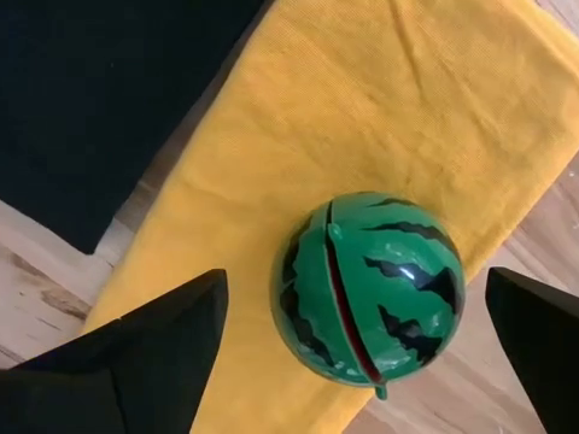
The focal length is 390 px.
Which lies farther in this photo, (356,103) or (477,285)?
(477,285)

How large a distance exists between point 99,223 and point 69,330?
2.70 inches

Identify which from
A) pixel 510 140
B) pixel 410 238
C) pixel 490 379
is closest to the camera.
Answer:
pixel 410 238

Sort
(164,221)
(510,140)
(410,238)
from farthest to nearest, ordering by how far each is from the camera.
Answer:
(164,221)
(510,140)
(410,238)

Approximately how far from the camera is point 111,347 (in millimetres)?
66

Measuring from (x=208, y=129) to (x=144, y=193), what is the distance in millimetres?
43

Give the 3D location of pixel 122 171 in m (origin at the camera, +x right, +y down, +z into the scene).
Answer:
(-0.061, -0.017, 0.150)

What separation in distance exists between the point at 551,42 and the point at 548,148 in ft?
0.12

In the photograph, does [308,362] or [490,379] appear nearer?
[308,362]

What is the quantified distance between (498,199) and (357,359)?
0.08 m

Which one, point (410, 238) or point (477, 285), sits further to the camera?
point (477, 285)

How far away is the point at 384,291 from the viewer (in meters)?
0.10

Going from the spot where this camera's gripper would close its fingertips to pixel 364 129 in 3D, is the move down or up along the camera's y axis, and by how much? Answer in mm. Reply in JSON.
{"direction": "up", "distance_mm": 50}

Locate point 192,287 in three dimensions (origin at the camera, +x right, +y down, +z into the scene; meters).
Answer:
(-0.022, 0.017, 0.094)

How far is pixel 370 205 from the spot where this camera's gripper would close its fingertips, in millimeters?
24

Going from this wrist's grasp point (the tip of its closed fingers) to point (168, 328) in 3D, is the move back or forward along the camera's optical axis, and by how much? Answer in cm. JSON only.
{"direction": "back", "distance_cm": 3.2}

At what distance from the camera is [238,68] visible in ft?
0.44

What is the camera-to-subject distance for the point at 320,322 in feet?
0.35

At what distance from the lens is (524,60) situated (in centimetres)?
12.3

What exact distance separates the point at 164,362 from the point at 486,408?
17.2cm

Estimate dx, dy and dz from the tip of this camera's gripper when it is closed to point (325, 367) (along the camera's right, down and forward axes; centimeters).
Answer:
(-1.0, 2.4, 0.4)

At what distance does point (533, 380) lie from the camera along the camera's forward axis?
0.267 feet

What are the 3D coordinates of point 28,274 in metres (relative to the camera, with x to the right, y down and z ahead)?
(-0.116, 0.026, 0.185)

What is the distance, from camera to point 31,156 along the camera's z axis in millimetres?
151

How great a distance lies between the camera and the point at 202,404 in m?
0.18

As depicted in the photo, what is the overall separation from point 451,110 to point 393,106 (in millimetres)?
20

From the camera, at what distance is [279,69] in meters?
0.13
